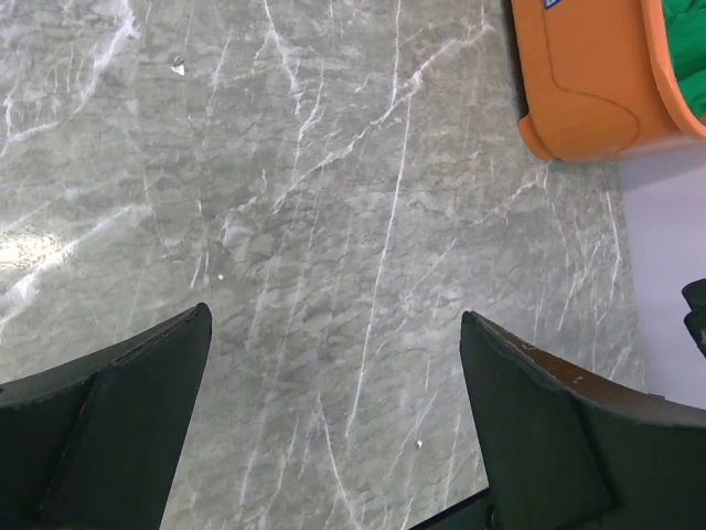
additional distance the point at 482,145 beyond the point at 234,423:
15.6 centimetres
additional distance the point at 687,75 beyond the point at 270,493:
13.0 centimetres
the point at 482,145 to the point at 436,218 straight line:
11.3 centimetres
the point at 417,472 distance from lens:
40.9 centimetres
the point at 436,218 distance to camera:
44.1 centimetres
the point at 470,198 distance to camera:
46.8 centimetres
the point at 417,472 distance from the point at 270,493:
14.6 centimetres
